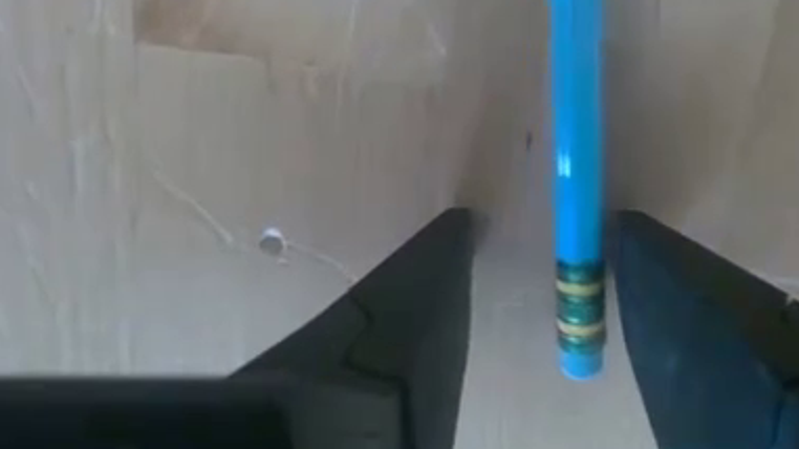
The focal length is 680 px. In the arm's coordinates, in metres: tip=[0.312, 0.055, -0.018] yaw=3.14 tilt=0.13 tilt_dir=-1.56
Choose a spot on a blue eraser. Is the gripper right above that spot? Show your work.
Blue eraser: at (579, 366)
Where the gripper would land: (544, 263)
Gap right in the picture ≈ 0.005 m
Gap up in the picture ≈ -0.015 m
Picture right, in the arm's axes = (cos(yaw), sin(yaw)) = (cos(3.14), sin(3.14)) = (-1.000, 0.002)
Picture up, in the arm's axes = (-sin(yaw), cos(yaw)) = (-0.002, -1.000)
Move = gap right × picture right + gap up × picture up = 0.005 × (-1.000, 0.002) + (-0.015) × (-0.002, -1.000) = (-0.005, 0.015) m
New position = tip + move = (0.312, 0.055) + (-0.005, 0.015) = (0.307, 0.070) m
Distance to move = √((-0.005)² + 0.015²) = 0.016 m
Lined up (within 0.02 m)? 0.016 < 0.02, so yes
